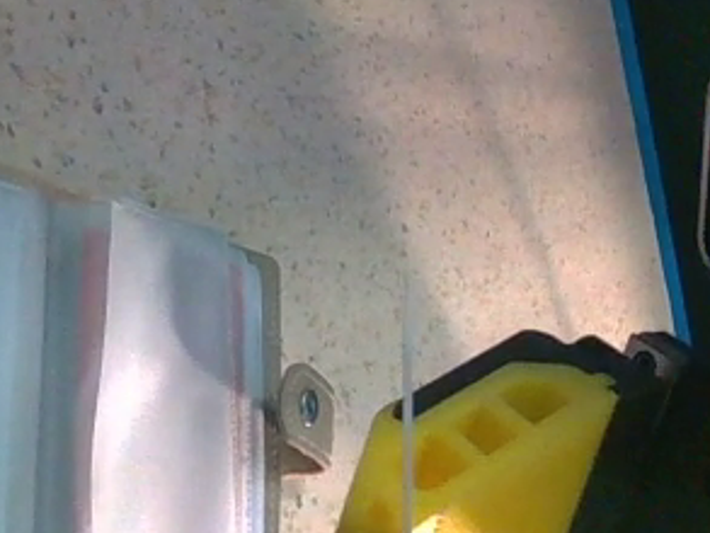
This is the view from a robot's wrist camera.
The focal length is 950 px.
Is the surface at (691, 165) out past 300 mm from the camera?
Yep.
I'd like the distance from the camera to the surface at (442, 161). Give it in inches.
Roughly 15.2 in.
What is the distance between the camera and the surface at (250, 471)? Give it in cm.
Maybe 24.9 cm.
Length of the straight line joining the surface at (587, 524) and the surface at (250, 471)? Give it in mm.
Close to 100 mm.
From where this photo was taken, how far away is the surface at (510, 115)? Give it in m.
Close to 0.457 m.
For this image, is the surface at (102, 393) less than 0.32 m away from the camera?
Yep.
